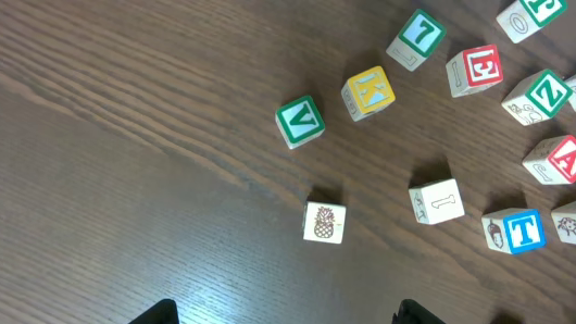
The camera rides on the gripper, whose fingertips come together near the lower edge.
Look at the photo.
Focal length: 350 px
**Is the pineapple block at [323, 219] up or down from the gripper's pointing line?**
Down

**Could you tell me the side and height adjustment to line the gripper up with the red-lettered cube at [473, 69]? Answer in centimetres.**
Right by 15.1 cm; up by 4.0 cm

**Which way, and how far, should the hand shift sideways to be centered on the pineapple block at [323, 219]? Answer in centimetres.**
Right by 3.1 cm

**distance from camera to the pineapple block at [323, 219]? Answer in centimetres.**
27.6 cm

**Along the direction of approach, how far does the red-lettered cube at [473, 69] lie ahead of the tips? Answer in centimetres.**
22.5 cm

